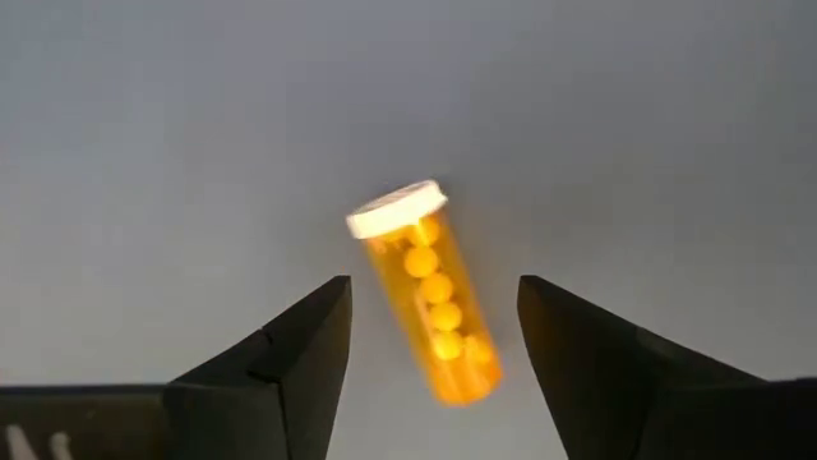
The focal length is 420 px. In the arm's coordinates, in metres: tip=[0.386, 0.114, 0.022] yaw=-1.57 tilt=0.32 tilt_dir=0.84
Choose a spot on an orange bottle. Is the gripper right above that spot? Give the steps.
Orange bottle: at (428, 293)
Where the gripper would land: (450, 288)
Error right in the image ≈ -0.006 m
Error up in the image ≈ -0.001 m
Image right, in the arm's axes = (cos(yaw), sin(yaw)) = (cos(-1.57), sin(-1.57)) = (0.001, -1.000)
Image up, in the arm's axes = (-sin(yaw), cos(yaw)) = (1.000, 0.001)
Move = error right × image right + error up × image up = -0.006 × (0.001, -1.000) + (-0.001) × (1.000, 0.001) = (-0.001, 0.006) m
New position = tip + move = (0.386, 0.114) + (-0.001, 0.006) = (0.385, 0.120) m
Distance to move = √((-0.001)² + 0.006²) = 0.006 m
Lined up (within 0.02 m)? 0.006 < 0.02, so yes
